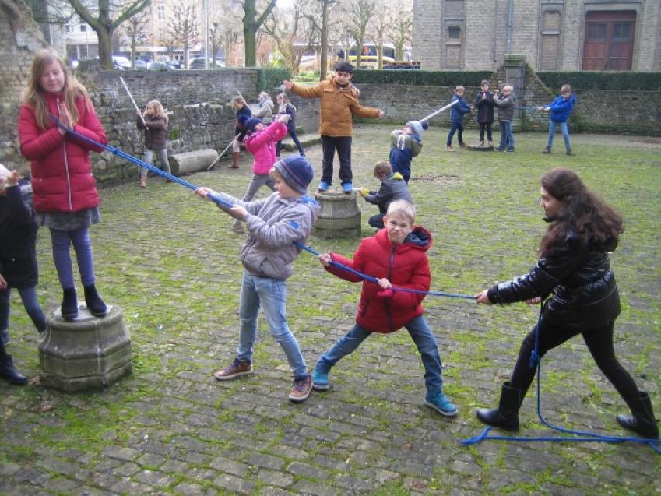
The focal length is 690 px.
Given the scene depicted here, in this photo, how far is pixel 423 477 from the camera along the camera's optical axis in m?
4.17

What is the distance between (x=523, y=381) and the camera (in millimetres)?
4688

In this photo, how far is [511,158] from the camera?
18956 millimetres

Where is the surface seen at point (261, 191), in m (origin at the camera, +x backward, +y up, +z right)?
(-13.79, 1.13, -1.36)

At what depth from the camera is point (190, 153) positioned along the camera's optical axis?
1617 centimetres

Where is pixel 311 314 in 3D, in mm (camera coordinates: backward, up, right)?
(-6914, -660, -186)

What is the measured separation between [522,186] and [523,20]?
89.5ft

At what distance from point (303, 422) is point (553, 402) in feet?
6.12

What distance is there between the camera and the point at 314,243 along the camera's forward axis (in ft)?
31.8

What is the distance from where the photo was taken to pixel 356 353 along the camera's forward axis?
5.97 m

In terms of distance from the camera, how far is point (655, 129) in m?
25.5

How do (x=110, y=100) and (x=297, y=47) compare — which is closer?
(x=110, y=100)

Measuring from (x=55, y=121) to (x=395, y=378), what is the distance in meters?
3.14

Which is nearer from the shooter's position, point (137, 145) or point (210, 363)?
point (210, 363)

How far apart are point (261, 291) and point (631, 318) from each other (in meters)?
3.98

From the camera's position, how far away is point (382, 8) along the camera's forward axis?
59.2m

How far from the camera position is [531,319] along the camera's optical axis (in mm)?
6794

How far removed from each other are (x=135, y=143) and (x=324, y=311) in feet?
29.8

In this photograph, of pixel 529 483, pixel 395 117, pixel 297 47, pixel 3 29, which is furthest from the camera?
pixel 297 47

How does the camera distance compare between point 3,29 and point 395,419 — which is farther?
point 3,29

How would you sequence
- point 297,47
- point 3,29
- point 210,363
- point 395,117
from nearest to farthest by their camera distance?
point 210,363 < point 3,29 < point 395,117 < point 297,47

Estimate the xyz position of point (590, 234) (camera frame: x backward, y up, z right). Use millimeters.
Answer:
(-4138, 79, 1552)

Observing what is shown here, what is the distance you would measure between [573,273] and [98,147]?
131 inches
